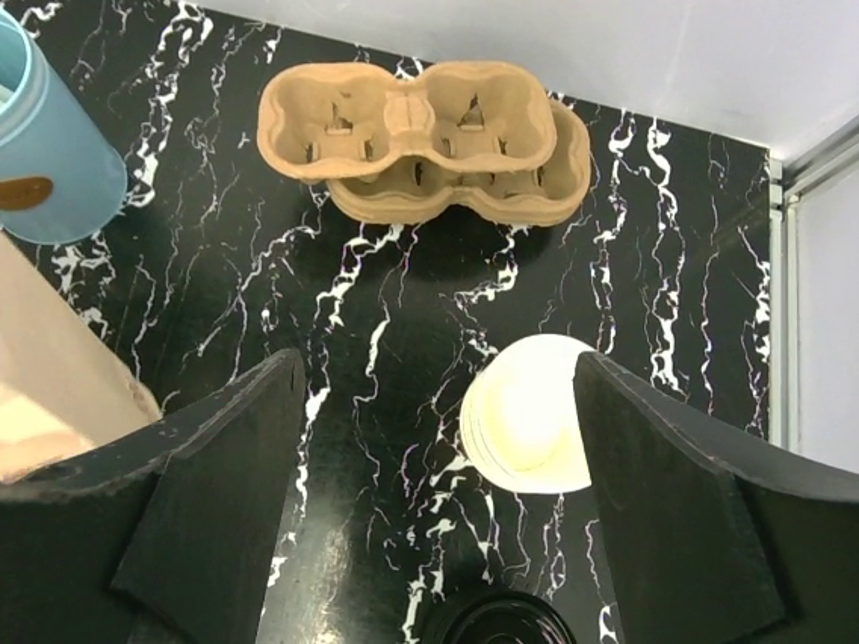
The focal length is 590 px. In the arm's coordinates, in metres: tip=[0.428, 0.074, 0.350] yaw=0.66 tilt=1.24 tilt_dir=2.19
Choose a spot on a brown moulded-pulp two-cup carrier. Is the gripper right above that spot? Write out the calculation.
Brown moulded-pulp two-cup carrier: at (471, 133)
Where the gripper would land: (386, 465)
Offset right in the image: about 0.056 m
Offset up in the image: about 0.252 m
Image right, in the arm's axes = (cos(yaw), sin(yaw)) = (cos(0.66), sin(0.66)) = (0.790, 0.613)
Image up, in the arm's axes = (-sin(yaw), cos(yaw)) = (-0.613, 0.790)
Move = offset right * image right + offset up * image up = 0.056 * (0.790, 0.613) + 0.252 * (-0.613, 0.790) = (-0.110, 0.233) m
Goal = tip + move = (0.428, 0.074) + (-0.110, 0.233) = (0.318, 0.307) m
Length of the move = sqrt((-0.110)^2 + 0.233^2) = 0.258 m
Lined up (within 0.02 m)? 0.258 >= 0.02, so no
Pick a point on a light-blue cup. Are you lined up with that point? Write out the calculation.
Light-blue cup: at (40, 136)
Where the gripper would land: (386, 465)
Offset right in the image: about -0.234 m
Offset up in the image: about 0.191 m
Image right, in the arm's axes = (cos(yaw), sin(yaw)) = (cos(0.66), sin(0.66)) = (0.790, 0.613)
Image up, in the arm's axes = (-sin(yaw), cos(yaw)) = (-0.613, 0.790)
Move = offset right * image right + offset up * image up = -0.234 * (0.790, 0.613) + 0.191 * (-0.613, 0.790) = (-0.302, 0.007) m
Goal = tip + move = (0.428, 0.074) + (-0.302, 0.007) = (0.126, 0.081) m
Length of the move = sqrt((-0.302)^2 + 0.007^2) = 0.302 m
Lined up (within 0.02 m)? 0.302 >= 0.02, so no
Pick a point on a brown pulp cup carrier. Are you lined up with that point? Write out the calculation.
Brown pulp cup carrier: at (336, 121)
Where the gripper would land: (386, 465)
Offset right in the image: about -0.051 m
Offset up in the image: about 0.254 m
Image right, in the arm's axes = (cos(yaw), sin(yaw)) = (cos(0.66), sin(0.66)) = (0.790, 0.613)
Image up, in the arm's axes = (-sin(yaw), cos(yaw)) = (-0.613, 0.790)
Move = offset right * image right + offset up * image up = -0.051 * (0.790, 0.613) + 0.254 * (-0.613, 0.790) = (-0.196, 0.169) m
Goal = tip + move = (0.428, 0.074) + (-0.196, 0.169) = (0.232, 0.243) m
Length of the move = sqrt((-0.196)^2 + 0.169^2) = 0.259 m
Lined up (within 0.02 m)? 0.259 >= 0.02, so no
